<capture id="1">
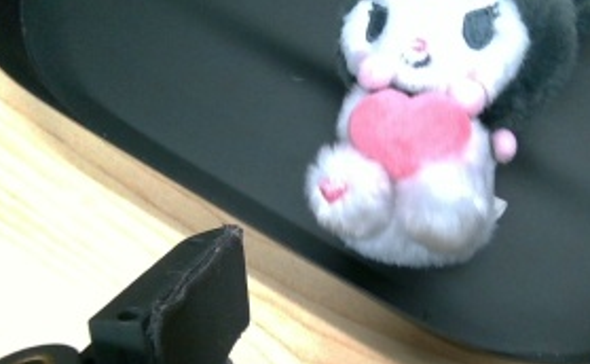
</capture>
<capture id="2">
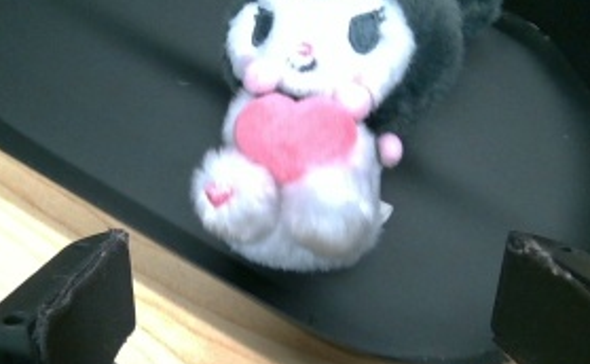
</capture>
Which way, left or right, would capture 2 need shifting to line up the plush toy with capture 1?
right

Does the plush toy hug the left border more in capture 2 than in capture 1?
yes

